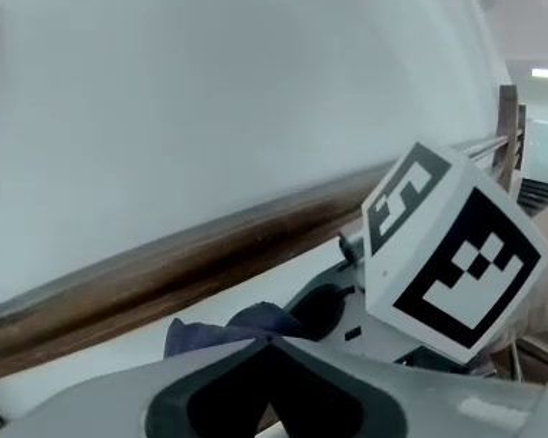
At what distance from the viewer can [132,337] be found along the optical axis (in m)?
0.22

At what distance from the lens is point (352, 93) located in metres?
0.33

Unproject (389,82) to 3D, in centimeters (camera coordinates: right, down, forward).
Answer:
(23.3, -28.2, 37.3)

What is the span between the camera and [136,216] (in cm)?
20.4

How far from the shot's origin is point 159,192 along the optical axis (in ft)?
0.70

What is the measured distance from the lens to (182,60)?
19.4 centimetres

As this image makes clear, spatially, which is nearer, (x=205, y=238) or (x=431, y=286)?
(x=431, y=286)

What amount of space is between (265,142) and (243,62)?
10.1 cm

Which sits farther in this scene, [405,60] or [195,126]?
[405,60]

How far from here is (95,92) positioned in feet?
0.52

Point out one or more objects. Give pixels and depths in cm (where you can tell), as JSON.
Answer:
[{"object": "handrail", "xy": [149, 278], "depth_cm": 15.7}, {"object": "cloth", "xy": [226, 332]}]

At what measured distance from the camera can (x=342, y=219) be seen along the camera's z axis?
0.24 m

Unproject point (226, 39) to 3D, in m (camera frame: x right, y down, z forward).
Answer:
(-0.054, -0.209, 0.210)

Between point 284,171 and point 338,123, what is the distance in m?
0.13

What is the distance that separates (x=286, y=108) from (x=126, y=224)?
0.780ft

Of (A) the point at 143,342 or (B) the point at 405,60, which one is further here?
(B) the point at 405,60

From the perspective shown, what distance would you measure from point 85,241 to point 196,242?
0.13m

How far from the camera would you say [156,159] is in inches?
8.11
